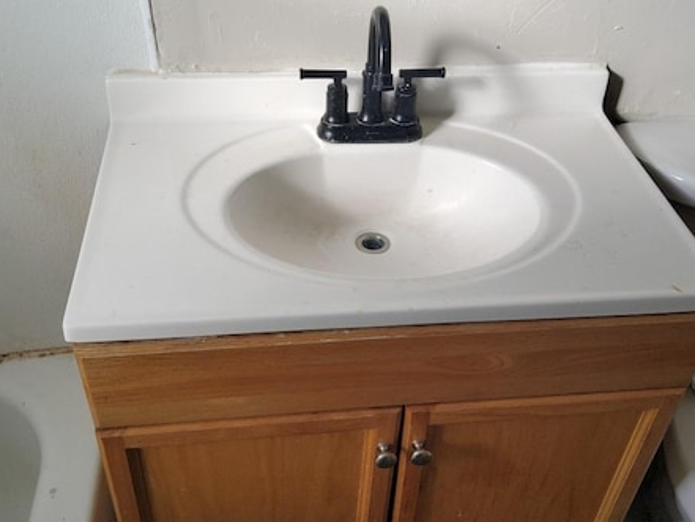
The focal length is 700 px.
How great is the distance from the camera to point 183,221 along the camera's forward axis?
2.71 feet

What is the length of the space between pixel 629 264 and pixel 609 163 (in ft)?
0.75

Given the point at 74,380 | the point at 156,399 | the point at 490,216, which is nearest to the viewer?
the point at 156,399

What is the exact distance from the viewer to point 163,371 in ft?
2.43

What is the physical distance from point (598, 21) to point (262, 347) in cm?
69

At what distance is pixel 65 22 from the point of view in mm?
933

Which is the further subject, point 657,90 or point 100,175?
point 657,90

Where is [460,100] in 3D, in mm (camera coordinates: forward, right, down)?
(1058, 169, -240)

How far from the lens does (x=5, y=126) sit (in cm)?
101

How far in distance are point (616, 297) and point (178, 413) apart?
50cm

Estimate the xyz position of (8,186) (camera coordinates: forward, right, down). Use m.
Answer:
(1.06, -0.51, -0.11)

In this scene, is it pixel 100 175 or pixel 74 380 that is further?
pixel 74 380

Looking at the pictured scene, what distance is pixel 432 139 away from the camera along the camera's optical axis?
3.31 feet

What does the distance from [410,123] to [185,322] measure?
0.46 metres

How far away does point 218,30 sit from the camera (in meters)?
0.96

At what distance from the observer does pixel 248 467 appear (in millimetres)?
874

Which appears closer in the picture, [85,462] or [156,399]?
[156,399]

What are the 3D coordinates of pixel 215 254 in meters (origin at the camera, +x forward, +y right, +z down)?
(0.78, -0.15, -0.01)

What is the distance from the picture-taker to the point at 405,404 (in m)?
0.84

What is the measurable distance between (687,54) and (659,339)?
1.65 ft

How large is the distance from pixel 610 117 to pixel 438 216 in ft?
1.16

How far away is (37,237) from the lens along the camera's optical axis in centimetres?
112

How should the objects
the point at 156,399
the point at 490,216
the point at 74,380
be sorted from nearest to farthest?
the point at 156,399
the point at 490,216
the point at 74,380
